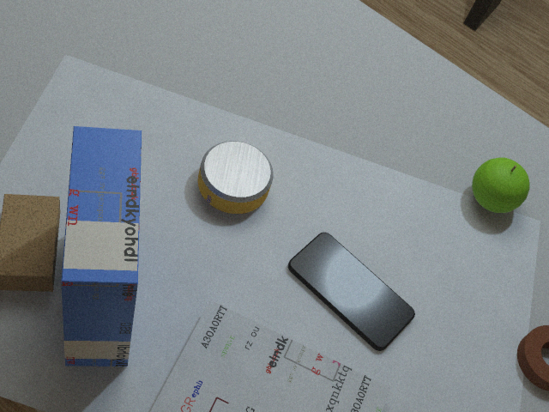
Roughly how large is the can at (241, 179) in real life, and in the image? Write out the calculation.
True size ≈ 8.4 cm
Edges: (200, 166), (270, 189)
Size in the image = √((270 - 200)² + (189 - 166)²) = 74 px
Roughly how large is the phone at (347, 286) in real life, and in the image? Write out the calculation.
True size ≈ 14.2 cm
Edges: (305, 247), (398, 333)
Size in the image = √((398 - 305)² + (333 - 247)²) = 127 px
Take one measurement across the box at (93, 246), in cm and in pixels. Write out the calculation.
True size ≈ 6.0 cm
Edges: (65, 245), (138, 248)
Size in the image = √((138 - 65)² + (248 - 245)²) = 73 px
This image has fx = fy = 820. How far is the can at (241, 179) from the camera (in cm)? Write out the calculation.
Depth = focal length · true size / size in the image = 820 · 8.4 / 74 = 93.1 cm
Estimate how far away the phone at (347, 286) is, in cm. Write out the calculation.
Depth = focal length · true size / size in the image = 820 · 14.2 / 127 = 91.7 cm
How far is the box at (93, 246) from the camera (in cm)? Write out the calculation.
Depth = focal length · true size / size in the image = 820 · 6.0 / 73 = 67.4 cm
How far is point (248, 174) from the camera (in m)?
0.941
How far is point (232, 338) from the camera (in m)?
0.847
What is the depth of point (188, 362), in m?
0.824
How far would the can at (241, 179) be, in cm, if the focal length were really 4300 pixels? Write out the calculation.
Depth = focal length · true size / size in the image = 4300 · 8.4 / 74 = 488.1 cm
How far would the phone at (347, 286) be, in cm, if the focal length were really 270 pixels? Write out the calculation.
Depth = focal length · true size / size in the image = 270 · 14.2 / 127 = 30.2 cm
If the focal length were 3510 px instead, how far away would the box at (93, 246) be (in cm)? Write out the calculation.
Depth = focal length · true size / size in the image = 3510 · 6.0 / 73 = 288.5 cm
